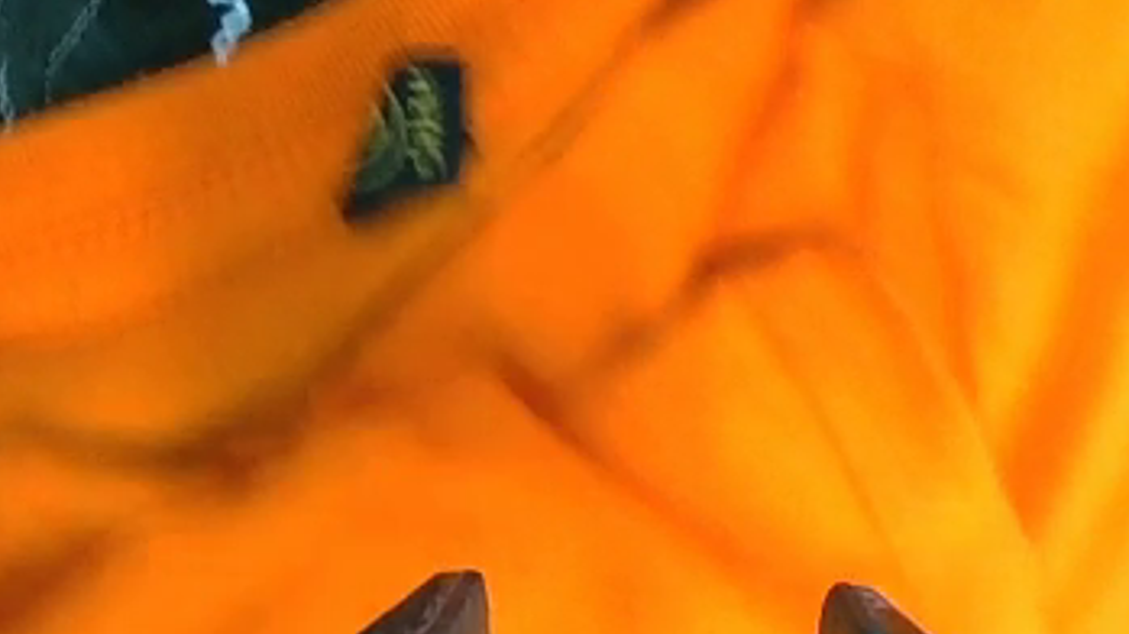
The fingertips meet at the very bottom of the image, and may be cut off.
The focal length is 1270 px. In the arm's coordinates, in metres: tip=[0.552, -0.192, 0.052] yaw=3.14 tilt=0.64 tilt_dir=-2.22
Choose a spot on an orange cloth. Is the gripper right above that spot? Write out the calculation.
Orange cloth: pixel (849, 260)
Spot straight below the gripper: (565, 504)
Offset right in the picture ≈ 0.043 m
Offset up in the picture ≈ 0.031 m
Picture right, in the arm's axes = (cos(yaw), sin(yaw)) = (cos(3.14), sin(3.14)) = (-1.000, 0.002)
Picture up, in the arm's axes = (-sin(yaw), cos(yaw)) = (-0.002, -1.000)
Move = offset right × picture right + offset up × picture up = 0.043 × (-1.000, 0.002) + 0.031 × (-0.002, -1.000) = (-0.043, -0.031) m
New position = tip + move = (0.552, -0.192) + (-0.043, -0.031) = (0.509, -0.223) m
Distance to move = √((-0.043)² + (-0.031)²) = 0.053 m
Lined up (within 0.02 m)? 0.053 ≥ 0.02, so no
